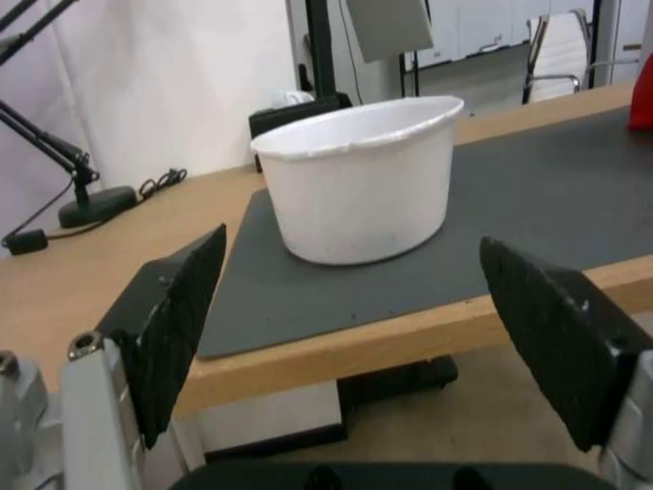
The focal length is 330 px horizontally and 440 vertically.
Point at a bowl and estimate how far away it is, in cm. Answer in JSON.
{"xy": [360, 186], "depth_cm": 28.3}
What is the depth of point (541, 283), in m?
0.091
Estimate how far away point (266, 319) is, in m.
0.282
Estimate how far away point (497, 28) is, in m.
2.760
